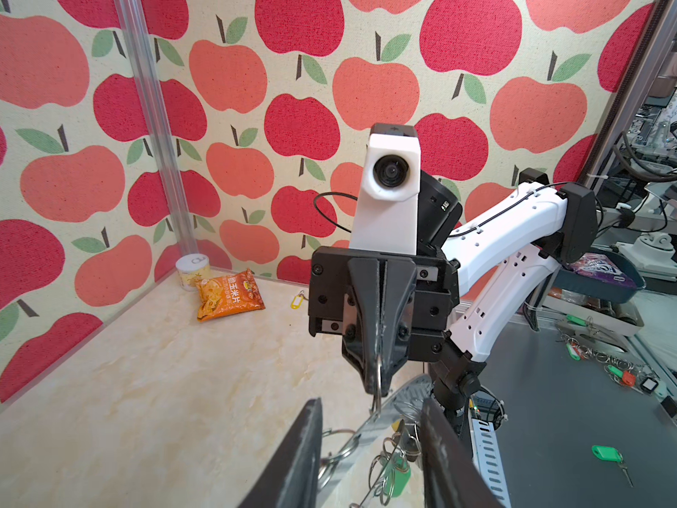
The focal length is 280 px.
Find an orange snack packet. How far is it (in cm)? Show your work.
Position in the image: (228, 293)
Endpoints: (223, 276), (231, 314)
Size in pixels = sqrt((231 - 223)^2 + (314 - 276)^2) = 39 px
Real size: about 9.9 cm
Depth = focal length * real size / size in pixels = 280 * 9.9 / 39 = 71.1 cm
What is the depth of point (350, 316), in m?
0.188
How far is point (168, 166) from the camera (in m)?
0.755
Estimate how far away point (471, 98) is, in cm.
59.6
